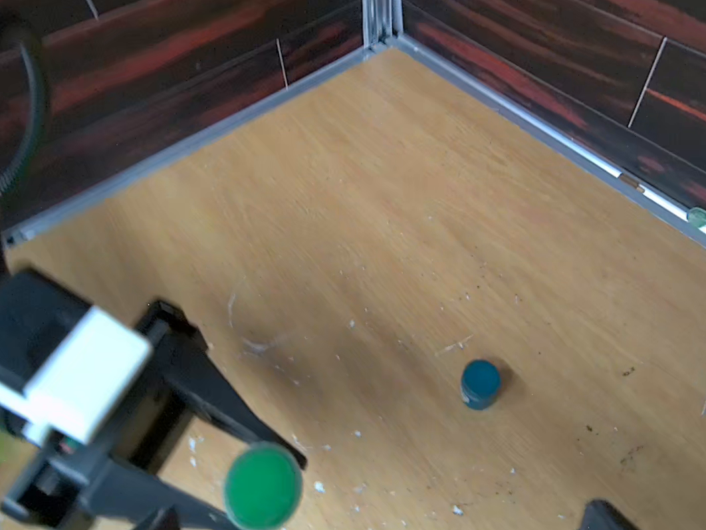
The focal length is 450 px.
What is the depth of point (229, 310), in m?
0.486
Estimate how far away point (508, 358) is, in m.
0.435
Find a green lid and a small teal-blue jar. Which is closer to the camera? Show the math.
Green lid: pixel (264, 475), depth ≈ 18.3 cm
Small teal-blue jar: pixel (482, 379), depth ≈ 38.8 cm
Depths: 18.3 < 38.8
Closer to the camera: green lid
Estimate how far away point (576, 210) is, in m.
0.531
